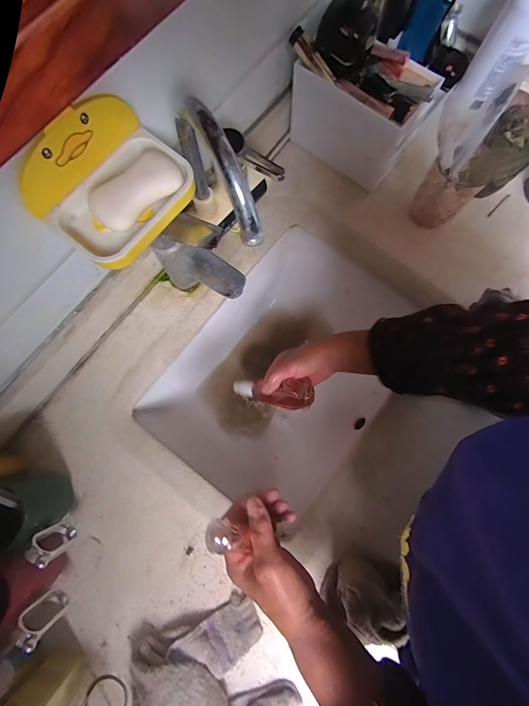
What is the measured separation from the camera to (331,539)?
0.417 meters

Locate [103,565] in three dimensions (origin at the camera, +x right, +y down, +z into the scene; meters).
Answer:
(-0.208, 0.275, 0.407)

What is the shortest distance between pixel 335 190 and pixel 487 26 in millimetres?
360

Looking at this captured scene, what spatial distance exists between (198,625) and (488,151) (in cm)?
72.7

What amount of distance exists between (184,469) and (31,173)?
37.0 centimetres

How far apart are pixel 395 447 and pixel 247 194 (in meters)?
0.379

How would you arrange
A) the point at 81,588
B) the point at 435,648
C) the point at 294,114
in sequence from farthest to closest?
the point at 294,114 → the point at 81,588 → the point at 435,648

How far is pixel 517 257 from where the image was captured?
0.501 m

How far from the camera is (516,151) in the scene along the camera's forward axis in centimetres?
43.0

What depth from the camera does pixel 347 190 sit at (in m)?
0.512

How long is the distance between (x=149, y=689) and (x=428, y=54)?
98.0cm

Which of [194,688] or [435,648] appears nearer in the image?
[435,648]

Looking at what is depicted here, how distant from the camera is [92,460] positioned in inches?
17.16

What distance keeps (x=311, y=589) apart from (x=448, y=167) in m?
0.529

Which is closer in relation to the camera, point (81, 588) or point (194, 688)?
point (194, 688)

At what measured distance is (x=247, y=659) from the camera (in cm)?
38.9

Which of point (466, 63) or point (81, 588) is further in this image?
point (466, 63)

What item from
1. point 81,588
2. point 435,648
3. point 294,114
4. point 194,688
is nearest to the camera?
point 435,648

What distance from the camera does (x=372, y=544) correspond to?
0.415m

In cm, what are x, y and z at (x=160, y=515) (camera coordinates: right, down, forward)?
(-13.9, 21.8, 42.3)

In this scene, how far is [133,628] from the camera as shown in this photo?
39.5cm

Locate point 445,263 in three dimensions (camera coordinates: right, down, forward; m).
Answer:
(0.286, -0.141, 0.498)

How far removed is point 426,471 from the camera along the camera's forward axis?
429 millimetres
